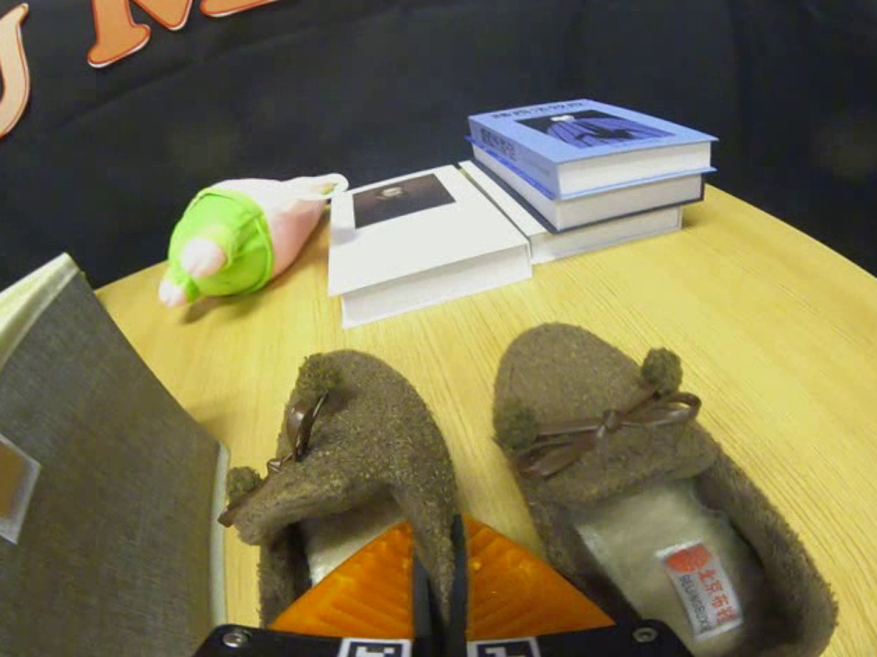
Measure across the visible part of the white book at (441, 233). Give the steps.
Physical size ≈ 16.6 cm
Edges: (329, 264), (505, 216)
Size in pixels = √((505 - 329)² + (264 - 216)²) = 182 px
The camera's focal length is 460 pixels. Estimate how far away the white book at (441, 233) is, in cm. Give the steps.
Depth = focal length × physical size / size in pixels = 460 × 16.6 / 182 = 42.0 cm
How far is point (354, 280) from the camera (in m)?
0.361
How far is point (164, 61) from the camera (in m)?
0.484
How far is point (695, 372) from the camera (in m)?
0.248
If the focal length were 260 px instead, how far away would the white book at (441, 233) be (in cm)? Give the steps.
Depth = focal length × physical size / size in pixels = 260 × 16.6 / 182 = 23.7 cm
